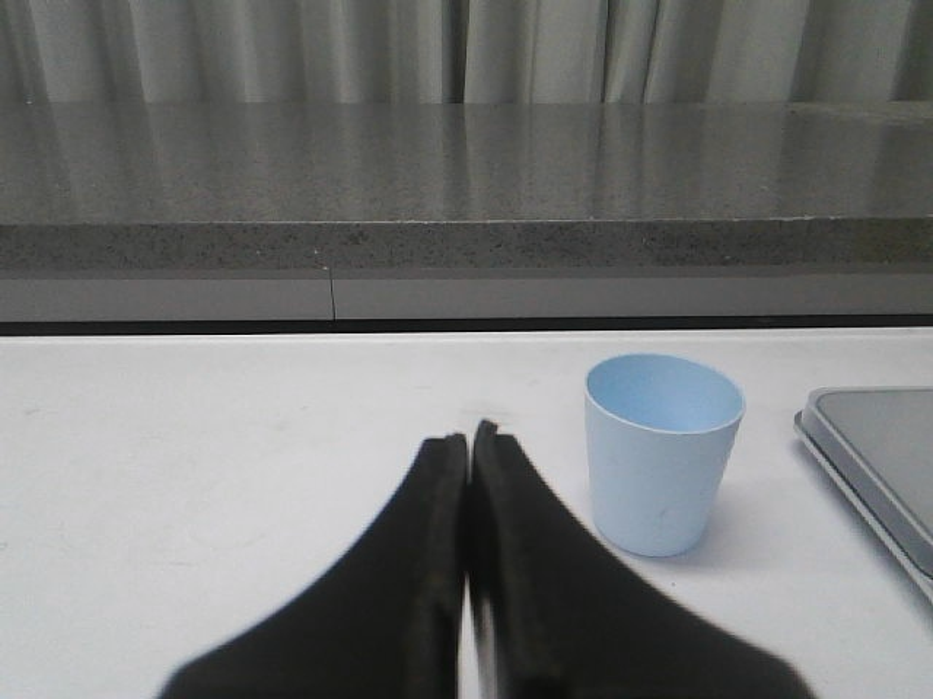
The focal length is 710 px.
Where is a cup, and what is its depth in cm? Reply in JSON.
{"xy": [664, 453], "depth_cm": 32.7}
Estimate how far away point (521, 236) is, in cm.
55.3
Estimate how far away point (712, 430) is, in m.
0.321
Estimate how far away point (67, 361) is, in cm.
54.5
